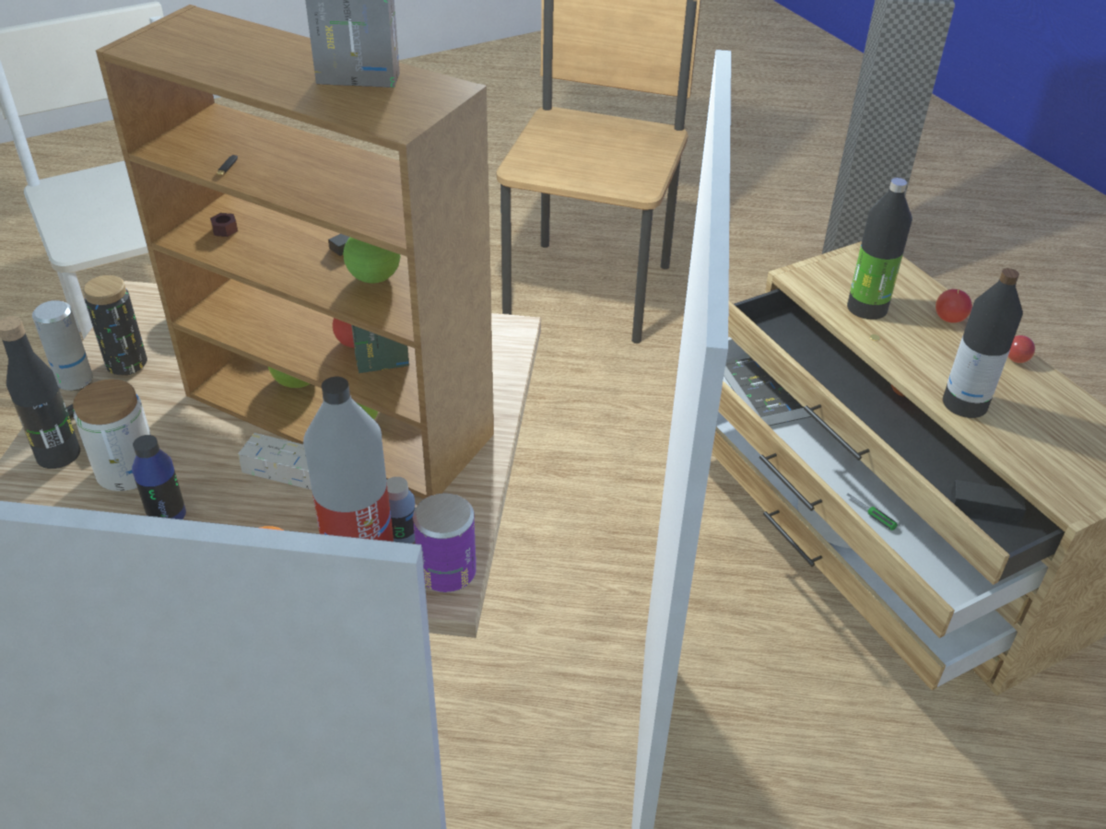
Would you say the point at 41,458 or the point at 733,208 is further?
the point at 733,208

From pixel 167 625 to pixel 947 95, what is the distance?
399.9 cm

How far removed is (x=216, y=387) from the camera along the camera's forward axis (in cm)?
169.4

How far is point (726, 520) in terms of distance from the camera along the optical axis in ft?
8.74

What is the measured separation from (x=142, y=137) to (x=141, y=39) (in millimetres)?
126

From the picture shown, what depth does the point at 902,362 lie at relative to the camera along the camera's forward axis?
2.33 metres

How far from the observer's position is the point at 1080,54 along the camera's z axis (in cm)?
371.8

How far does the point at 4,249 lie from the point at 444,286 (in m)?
2.62

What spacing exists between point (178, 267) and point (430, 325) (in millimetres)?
437

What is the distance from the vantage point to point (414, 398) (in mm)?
1484

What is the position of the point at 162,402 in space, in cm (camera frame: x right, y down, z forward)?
(-57.9, -1.7, 168.2)

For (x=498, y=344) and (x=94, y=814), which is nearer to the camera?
(x=94, y=814)

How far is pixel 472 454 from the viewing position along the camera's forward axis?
1600 millimetres

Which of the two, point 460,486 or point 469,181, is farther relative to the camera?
point 460,486

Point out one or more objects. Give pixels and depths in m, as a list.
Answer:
- can [446,542]: 1.357 m
- jar [114,325]: 1.658 m

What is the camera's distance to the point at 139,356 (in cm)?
171.8

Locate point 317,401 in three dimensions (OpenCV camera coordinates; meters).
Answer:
(-0.348, -0.020, 1.675)

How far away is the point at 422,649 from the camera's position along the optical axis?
983mm
